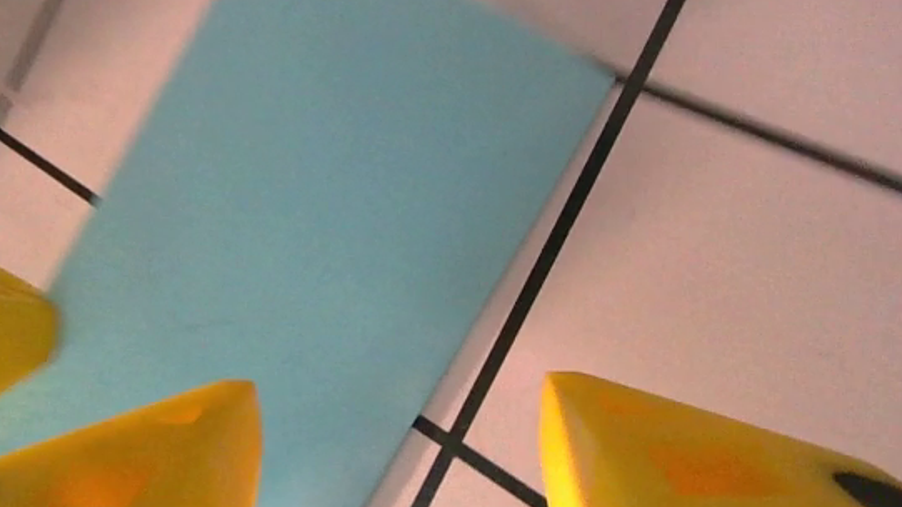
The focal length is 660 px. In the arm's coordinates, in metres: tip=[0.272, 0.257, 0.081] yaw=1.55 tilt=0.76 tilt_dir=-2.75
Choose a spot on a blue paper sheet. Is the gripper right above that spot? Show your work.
Blue paper sheet: pixel (357, 140)
Spot straight below the gripper: (505, 368)
Offset right in the picture ≈ -0.037 m
Offset up in the picture ≈ 0.062 m
Picture right, in the arm's axes = (cos(yaw), sin(yaw)) = (cos(1.55), sin(1.55)) = (0.021, 1.000)
Picture up, in the arm's axes = (-sin(yaw), cos(yaw)) = (-1.000, 0.021)
Move = offset right · picture right + offset up · picture up = -0.037 · (0.021, 1.000) + 0.062 · (-1.000, 0.021) = (-0.063, -0.036) m
Goal = tip + move = (0.272, 0.257) + (-0.063, -0.036) = (0.209, 0.221) m
Length of the move = √((-0.063)² + (-0.036)²) = 0.073 m
Lined up (within 0.02 m)? 0.073 ≥ 0.02, so no
